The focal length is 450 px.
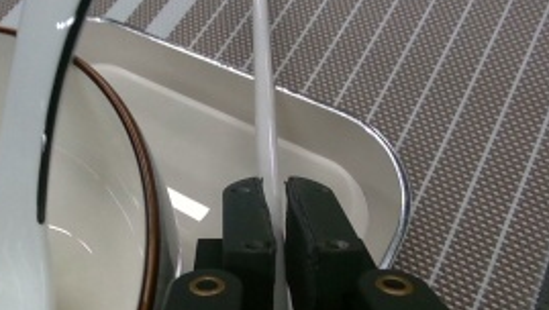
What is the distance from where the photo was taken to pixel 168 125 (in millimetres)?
159

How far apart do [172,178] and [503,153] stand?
0.109 m

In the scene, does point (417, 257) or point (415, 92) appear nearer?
point (417, 257)

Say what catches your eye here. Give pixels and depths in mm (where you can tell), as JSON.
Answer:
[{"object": "single white chopstick", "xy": [262, 78]}, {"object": "square plate", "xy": [358, 162], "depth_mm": 142}]

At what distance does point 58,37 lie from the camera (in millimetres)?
84

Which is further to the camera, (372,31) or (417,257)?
(372,31)

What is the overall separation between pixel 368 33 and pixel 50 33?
12.5 centimetres

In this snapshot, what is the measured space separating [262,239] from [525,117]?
0.387ft

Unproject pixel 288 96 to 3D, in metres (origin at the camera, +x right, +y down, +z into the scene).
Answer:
(0.004, -0.018, 0.144)

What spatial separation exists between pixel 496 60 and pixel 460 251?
0.244 feet

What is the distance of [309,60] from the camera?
17.4 centimetres

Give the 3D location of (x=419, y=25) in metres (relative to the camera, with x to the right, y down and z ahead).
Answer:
(0.055, -0.049, 0.178)

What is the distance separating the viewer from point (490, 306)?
0.417 ft

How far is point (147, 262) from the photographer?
6.9cm

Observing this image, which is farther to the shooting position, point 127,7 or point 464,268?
point 127,7

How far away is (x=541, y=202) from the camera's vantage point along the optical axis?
0.462 ft

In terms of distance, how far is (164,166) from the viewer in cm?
15.1

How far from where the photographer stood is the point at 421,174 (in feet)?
0.485
